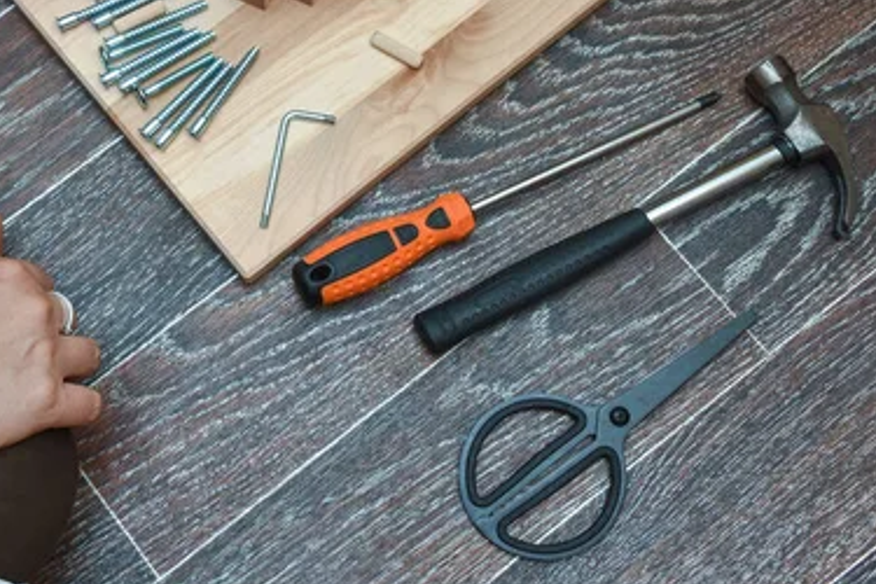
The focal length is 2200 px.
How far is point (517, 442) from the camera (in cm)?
131.8
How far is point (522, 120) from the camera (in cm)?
138.1
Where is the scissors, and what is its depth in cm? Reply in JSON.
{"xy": [573, 452], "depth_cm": 130.8}
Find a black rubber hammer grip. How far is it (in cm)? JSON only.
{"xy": [531, 281], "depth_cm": 131.9}
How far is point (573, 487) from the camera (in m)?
1.31
